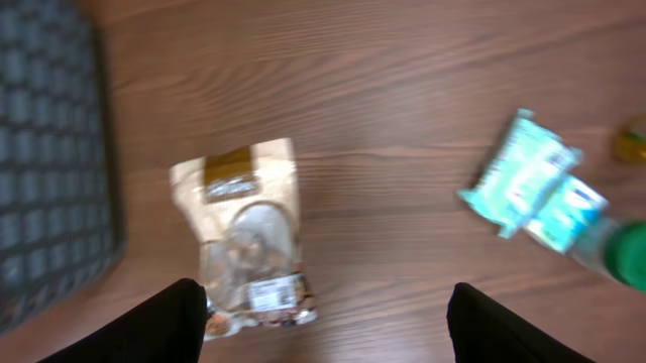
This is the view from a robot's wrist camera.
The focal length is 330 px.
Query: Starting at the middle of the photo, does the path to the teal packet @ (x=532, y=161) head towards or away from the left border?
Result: away from
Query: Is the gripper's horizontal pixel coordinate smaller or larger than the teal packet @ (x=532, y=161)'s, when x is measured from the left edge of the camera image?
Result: smaller
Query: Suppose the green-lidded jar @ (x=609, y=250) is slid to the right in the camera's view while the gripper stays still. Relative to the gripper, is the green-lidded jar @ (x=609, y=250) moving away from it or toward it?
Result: away from it
